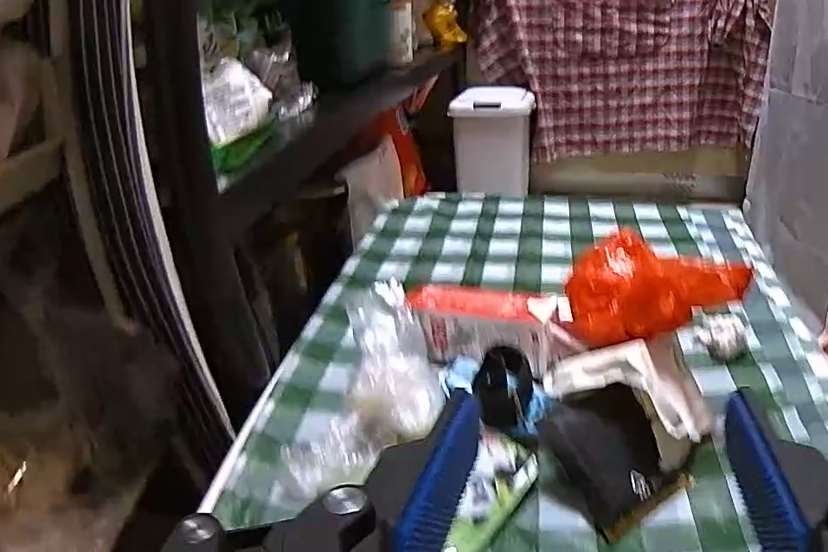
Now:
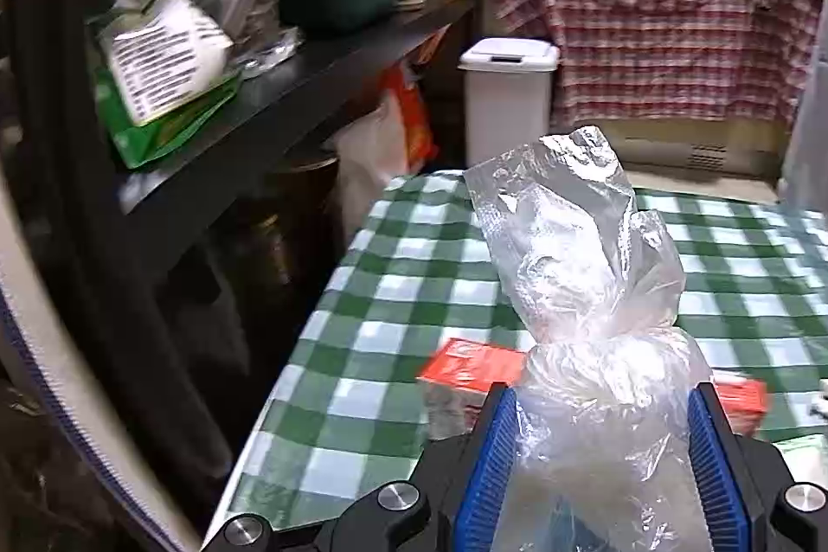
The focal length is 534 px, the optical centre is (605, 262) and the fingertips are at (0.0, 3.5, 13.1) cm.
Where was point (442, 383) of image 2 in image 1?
[416, 307]
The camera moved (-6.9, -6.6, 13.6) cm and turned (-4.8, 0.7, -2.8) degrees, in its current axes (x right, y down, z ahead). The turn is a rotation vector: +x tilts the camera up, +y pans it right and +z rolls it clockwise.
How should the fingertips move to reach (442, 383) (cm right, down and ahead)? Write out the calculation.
In image 1: (416, 307)
Lens distortion: small
With the camera's turn undone = (416, 307) rotated by (4.8, -0.7, 2.8) degrees = (408, 253)
Parallax in y = 253 - 383 = -130 px
Pixels from centre = 253 - 262 = -9 px
Depth = (focal length * move down - pixels from centre * move ahead) / parallax = (534 * (-6.6) - (-9) * 13.6) / (-130) = (-3524.4 - (-122.4)) / (-130) = -3402 / (-130) = 26.2 cm
Right of the camera: about -8.4 cm
Down from the camera: about 6.3 cm
Offset = (right, down, depth) - fingertips = (-8.4, 6.3, 26.2) - (0.0, 3.5, 13.1) = (-8.4, 2.8, 13.1) cm
Between the fingers? no
